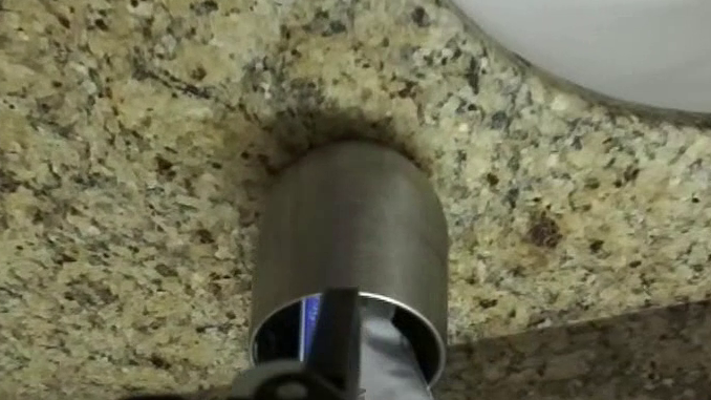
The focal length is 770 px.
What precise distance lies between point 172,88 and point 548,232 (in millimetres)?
204

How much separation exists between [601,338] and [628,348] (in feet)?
0.057

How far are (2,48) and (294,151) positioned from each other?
13.1 centimetres

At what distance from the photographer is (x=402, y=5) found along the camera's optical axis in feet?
1.075

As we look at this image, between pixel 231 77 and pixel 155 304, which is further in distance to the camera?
pixel 155 304

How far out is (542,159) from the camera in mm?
377

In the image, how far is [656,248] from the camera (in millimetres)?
413

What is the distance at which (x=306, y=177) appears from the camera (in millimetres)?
347

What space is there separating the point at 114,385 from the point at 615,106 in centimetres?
35.6

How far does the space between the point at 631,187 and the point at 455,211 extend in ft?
0.302

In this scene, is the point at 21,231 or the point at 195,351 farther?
the point at 195,351

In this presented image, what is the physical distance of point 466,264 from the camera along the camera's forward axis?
0.428 metres

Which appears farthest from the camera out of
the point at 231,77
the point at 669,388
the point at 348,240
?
the point at 669,388

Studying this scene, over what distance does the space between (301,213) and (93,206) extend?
0.440ft

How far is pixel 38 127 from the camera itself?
37.8cm

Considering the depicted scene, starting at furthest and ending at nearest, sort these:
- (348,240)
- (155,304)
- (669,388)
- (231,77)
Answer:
(155,304)
(669,388)
(231,77)
(348,240)

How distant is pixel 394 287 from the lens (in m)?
0.299

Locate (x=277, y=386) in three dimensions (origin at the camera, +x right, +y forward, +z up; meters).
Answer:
(-0.011, 0.115, -0.028)

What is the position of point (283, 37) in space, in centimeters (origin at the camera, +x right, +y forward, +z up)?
(-3.0, 34.0, 7.0)

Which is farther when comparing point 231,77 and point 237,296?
point 237,296

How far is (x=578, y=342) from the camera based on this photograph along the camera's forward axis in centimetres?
44.8

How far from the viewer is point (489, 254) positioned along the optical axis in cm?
42.2

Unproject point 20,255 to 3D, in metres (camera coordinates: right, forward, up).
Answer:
(-0.178, 0.433, -0.030)
